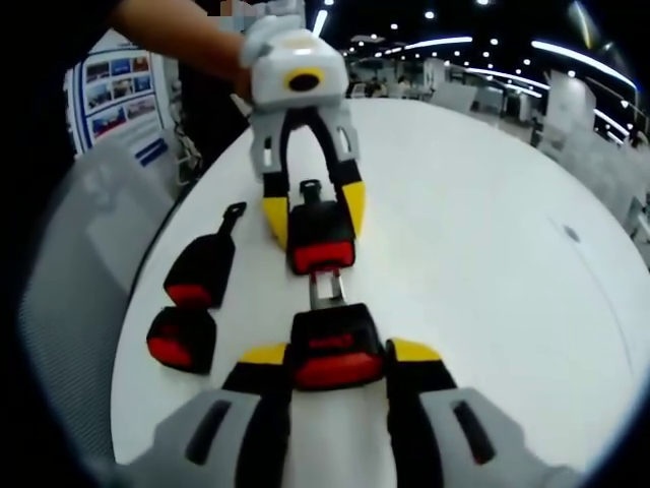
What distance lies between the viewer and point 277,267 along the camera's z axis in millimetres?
183

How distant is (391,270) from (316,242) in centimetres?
6.6

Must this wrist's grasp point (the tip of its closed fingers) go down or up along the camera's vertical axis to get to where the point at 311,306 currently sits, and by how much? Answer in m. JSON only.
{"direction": "up", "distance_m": 0.020}

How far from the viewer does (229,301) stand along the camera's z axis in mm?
159

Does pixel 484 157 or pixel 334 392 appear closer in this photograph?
pixel 334 392

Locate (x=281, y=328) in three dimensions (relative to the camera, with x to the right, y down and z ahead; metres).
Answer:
(-0.036, 0.056, 0.141)

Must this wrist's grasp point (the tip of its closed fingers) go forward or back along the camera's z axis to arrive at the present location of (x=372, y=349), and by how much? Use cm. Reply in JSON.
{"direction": "back", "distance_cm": 2.5}

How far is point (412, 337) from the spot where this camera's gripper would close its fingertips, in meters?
0.05

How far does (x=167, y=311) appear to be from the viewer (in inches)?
4.71

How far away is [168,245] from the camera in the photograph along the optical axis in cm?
22.0

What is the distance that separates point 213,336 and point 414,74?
21.693 feet

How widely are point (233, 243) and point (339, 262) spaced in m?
0.11

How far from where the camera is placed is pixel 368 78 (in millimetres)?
4514

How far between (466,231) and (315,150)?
32.2 cm

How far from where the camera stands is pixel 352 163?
18.1 centimetres

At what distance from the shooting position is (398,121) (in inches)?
23.91

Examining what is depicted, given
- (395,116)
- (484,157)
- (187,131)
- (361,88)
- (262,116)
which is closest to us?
(262,116)

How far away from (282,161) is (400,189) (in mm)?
162

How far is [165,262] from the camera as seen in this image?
198 mm

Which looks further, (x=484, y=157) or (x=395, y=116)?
(x=395, y=116)

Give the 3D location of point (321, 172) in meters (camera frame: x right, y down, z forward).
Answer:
(-0.019, -0.119, 0.318)

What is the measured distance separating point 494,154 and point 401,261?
1.666ft

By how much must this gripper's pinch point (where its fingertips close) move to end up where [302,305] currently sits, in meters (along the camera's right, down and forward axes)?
(-0.027, -0.020, 0.029)

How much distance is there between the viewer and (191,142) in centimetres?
96.1

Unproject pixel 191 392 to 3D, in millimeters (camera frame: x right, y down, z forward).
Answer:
(-101, 102, 101)

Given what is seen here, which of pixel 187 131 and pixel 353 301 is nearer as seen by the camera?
pixel 353 301

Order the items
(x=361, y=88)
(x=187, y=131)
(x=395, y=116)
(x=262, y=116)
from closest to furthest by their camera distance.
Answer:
(x=262, y=116) → (x=395, y=116) → (x=187, y=131) → (x=361, y=88)
